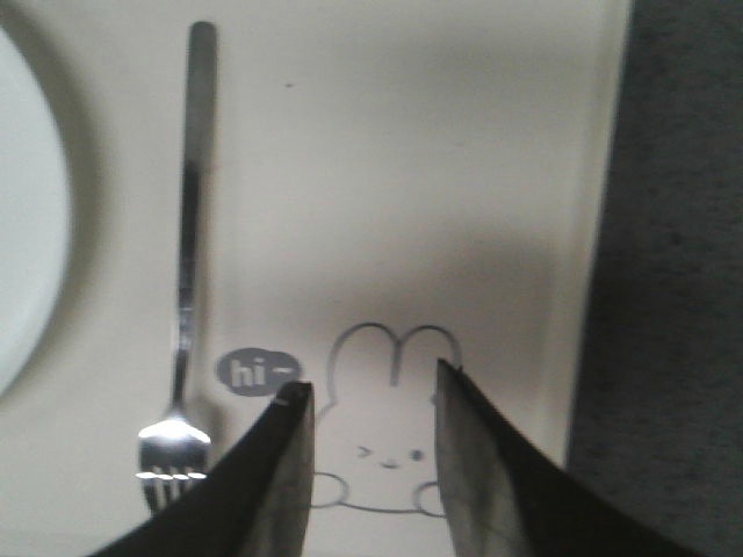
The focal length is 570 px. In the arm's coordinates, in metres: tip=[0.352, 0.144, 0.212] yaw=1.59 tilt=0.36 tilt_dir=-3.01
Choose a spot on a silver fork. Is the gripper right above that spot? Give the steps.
Silver fork: pixel (174, 447)
Going straight down, the gripper lands at: (391, 351)
Error right in the image ~ -0.078 m
Error up in the image ~ -0.031 m
Image right, in the arm's axes = (cos(yaw), sin(yaw)) = (cos(1.59), sin(1.59)) = (-0.019, 1.000)
Image up, in the arm's axes = (-sin(yaw), cos(yaw)) = (-1.000, -0.019)
Move = error right * image right + error up * image up = -0.078 * (-0.019, 1.000) + (-0.031) * (-1.000, -0.019) = (0.032, -0.077) m
Target = tip + move = (0.352, 0.144) + (0.032, -0.077) = (0.384, 0.067) m
Length of the move = sqrt(0.032**2 + (-0.077)**2) = 0.083 m
Lined up (within 0.02 m)? 0.083 >= 0.02, so no
